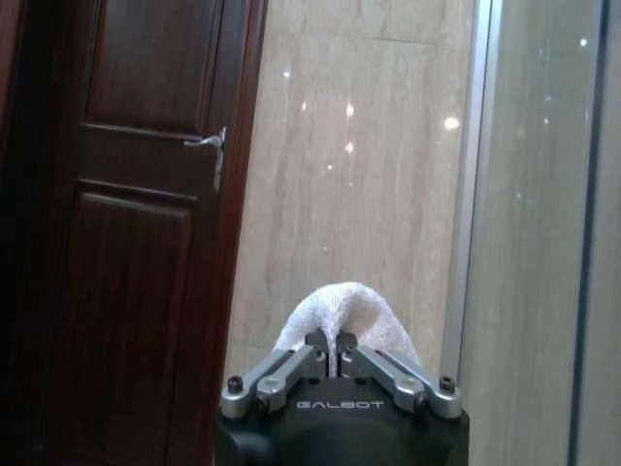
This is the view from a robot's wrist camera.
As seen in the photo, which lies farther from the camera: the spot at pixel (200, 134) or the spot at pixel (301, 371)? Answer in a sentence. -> The spot at pixel (200, 134) lies farther out.
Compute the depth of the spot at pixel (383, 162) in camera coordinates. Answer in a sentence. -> I'd estimate 738 mm.
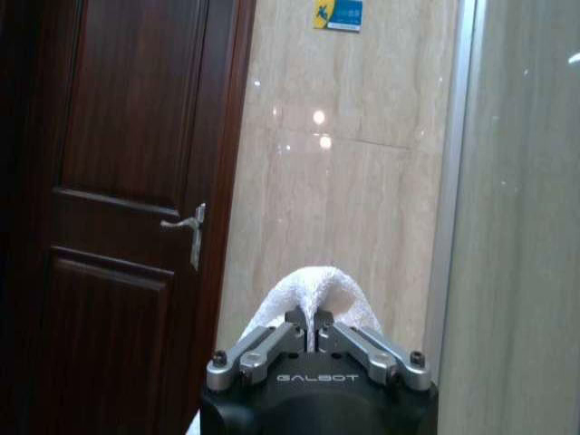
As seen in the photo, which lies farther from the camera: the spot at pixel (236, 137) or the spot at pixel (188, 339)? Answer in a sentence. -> The spot at pixel (188, 339) lies farther out.
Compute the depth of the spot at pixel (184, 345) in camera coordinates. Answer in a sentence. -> I'd estimate 859 mm.
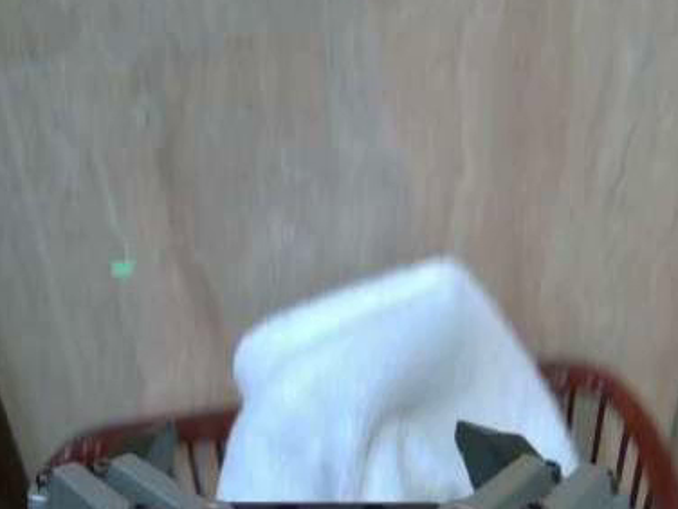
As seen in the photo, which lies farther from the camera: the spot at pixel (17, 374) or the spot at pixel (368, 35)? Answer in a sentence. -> The spot at pixel (17, 374) lies farther out.
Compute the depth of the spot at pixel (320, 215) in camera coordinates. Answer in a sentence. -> I'd estimate 369 mm.
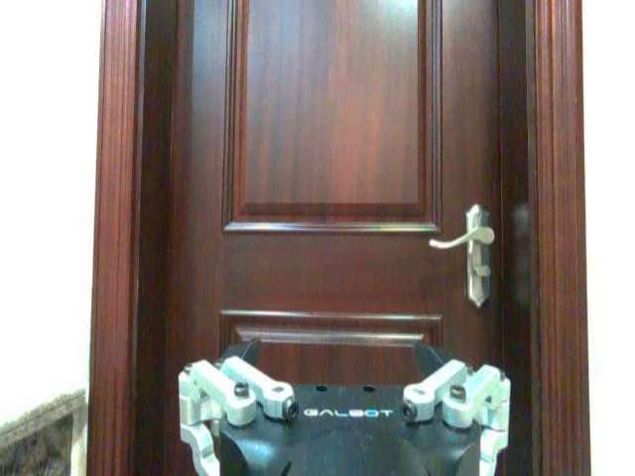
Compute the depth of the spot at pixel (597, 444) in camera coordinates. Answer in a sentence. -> I'd estimate 507 mm.
